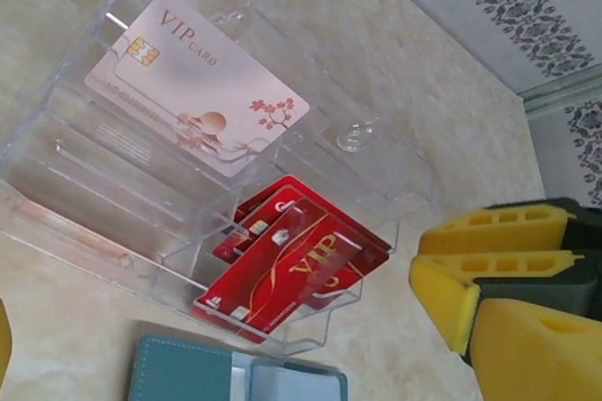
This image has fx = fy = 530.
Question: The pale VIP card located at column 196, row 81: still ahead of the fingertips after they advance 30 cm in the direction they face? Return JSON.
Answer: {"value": false}

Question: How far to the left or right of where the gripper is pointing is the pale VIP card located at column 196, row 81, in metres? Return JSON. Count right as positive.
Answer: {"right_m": -0.019}

